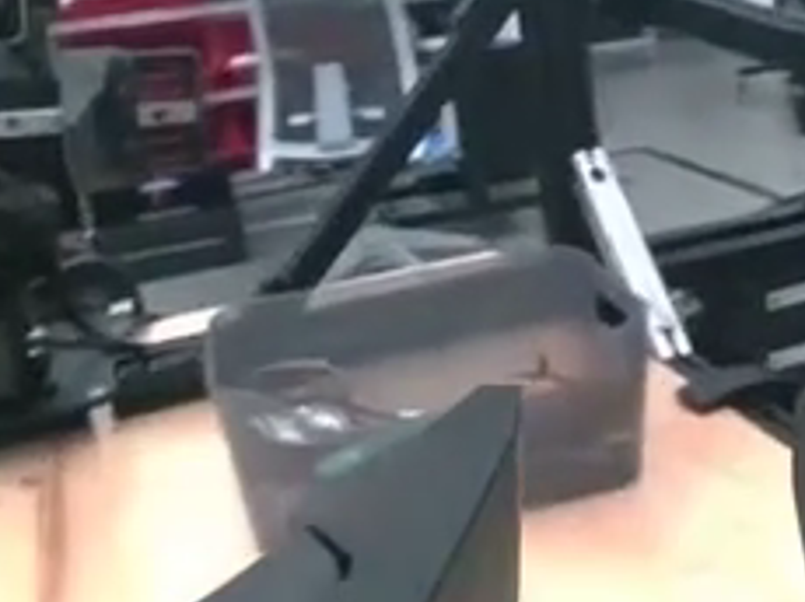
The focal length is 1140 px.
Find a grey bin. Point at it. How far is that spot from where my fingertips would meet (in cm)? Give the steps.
Where the fingertips would meet: pixel (667, 439), depth ≈ 11.0 cm
Grey bin: pixel (348, 358), depth ≈ 55.1 cm
Ahead = object depth - fingertip depth = 55.1 - 11.0 = 44.1 cm
Right of the fingertips ≈ -11.4 cm
Down from the fingertips ≈ 3.8 cm
Total distance = √(ahead² + right² + down²) = √(44.1² + (-11.4)² + 3.8²) = 45.7 cm
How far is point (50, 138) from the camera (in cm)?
48.1
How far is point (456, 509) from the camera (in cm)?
7.9
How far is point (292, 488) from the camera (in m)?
0.475
